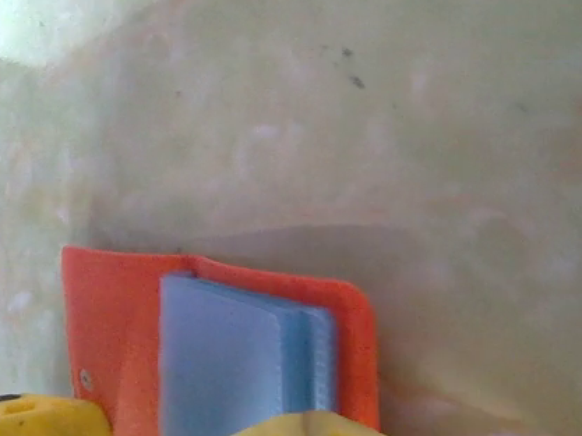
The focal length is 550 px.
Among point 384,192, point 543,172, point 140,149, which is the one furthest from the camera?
point 140,149

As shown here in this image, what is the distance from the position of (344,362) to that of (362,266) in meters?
0.02

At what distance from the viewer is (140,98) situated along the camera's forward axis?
0.588 feet

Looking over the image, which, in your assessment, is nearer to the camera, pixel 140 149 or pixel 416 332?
pixel 416 332

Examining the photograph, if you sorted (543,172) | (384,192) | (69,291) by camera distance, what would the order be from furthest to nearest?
(69,291) → (384,192) → (543,172)

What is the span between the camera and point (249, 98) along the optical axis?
5.67 inches

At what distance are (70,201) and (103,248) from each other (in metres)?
0.03

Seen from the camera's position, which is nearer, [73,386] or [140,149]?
[140,149]

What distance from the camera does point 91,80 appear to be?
0.662 feet

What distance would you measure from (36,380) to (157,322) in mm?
120

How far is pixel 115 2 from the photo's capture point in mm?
188

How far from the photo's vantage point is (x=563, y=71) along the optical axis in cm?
9.1

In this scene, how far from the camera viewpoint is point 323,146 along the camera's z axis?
12.8cm

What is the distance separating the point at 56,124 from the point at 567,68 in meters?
0.19

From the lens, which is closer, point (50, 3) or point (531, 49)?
point (531, 49)

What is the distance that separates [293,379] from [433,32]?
0.07 m

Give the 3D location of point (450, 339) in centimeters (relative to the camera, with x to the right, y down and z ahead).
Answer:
(3.2, 2.4, 10.7)

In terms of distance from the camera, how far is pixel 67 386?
0.734ft

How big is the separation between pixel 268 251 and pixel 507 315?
0.06 metres

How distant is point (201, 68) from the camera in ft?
0.52

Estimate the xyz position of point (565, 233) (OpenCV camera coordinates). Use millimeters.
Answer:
(47, 3, 92)

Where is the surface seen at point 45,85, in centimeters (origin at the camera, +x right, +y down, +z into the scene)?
(-10.3, -5.5, 22.8)

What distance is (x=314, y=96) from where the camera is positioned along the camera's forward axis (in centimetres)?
12.9
